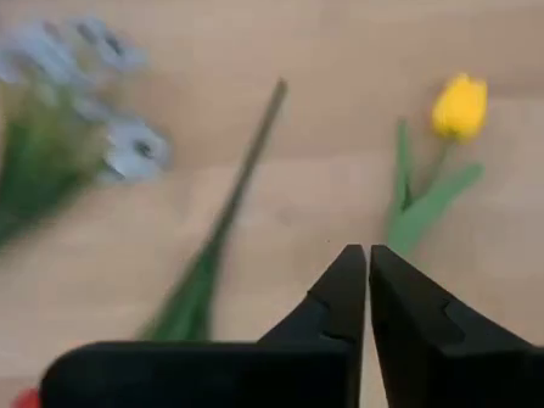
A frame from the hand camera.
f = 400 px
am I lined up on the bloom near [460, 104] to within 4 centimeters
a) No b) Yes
a)
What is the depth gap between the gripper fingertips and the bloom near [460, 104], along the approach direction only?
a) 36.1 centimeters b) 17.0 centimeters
b)
